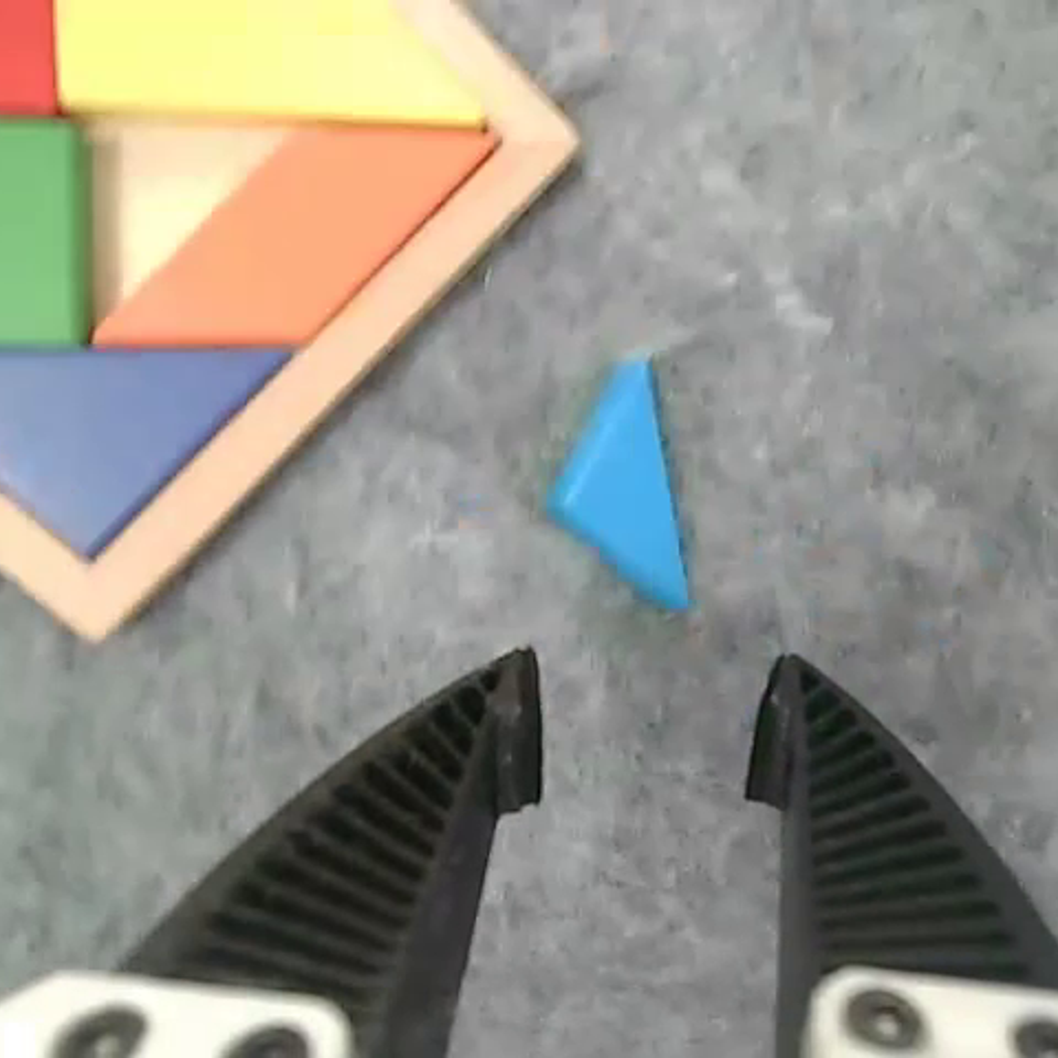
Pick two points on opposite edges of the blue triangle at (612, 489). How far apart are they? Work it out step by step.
Physical size ≈ 2.4 cm
Endpoints: (548, 501), (670, 480)
Size in the image = √((670 - 548)² + (501 - 480)²) = 124 px
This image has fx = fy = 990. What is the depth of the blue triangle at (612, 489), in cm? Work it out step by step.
Depth = focal length × physical size / size in the image = 990 × 2.4 / 124 = 19.2 cm
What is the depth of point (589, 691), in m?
0.193
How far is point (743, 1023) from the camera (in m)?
0.202
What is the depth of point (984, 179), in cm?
20.5
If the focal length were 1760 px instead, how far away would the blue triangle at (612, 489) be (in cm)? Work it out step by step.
Depth = focal length × physical size / size in the image = 1760 × 2.4 / 124 = 34.1 cm
